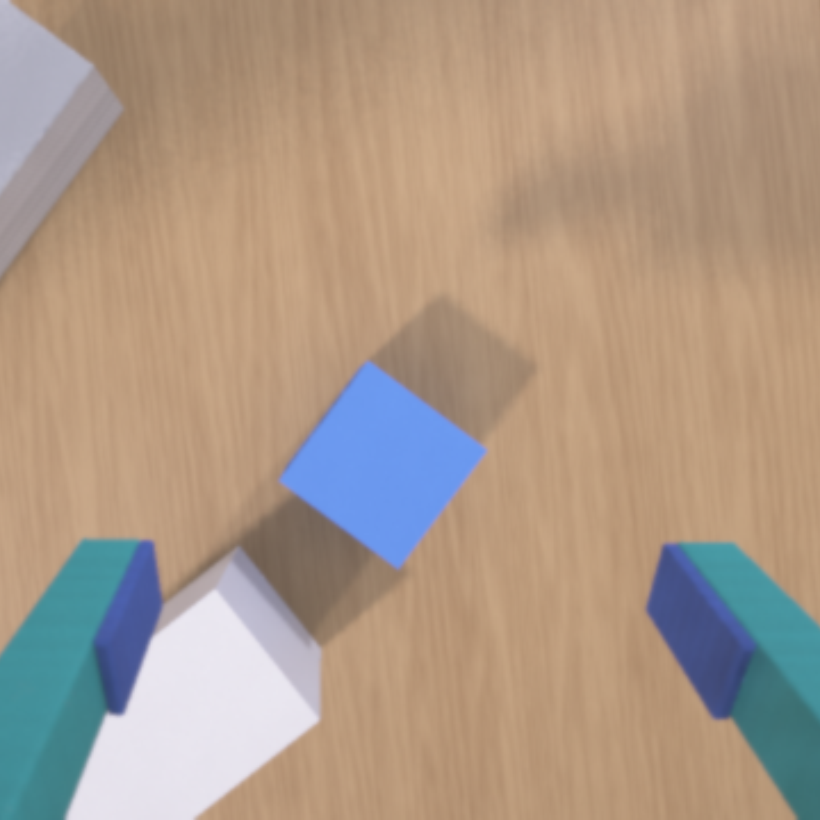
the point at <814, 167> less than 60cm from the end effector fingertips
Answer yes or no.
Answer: yes
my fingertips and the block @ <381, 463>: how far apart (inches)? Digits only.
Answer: 3.8
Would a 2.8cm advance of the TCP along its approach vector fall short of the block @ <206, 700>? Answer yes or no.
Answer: yes
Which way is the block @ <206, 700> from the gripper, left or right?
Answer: left
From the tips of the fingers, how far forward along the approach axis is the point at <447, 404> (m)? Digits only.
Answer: 0.139
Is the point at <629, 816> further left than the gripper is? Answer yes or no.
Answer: no
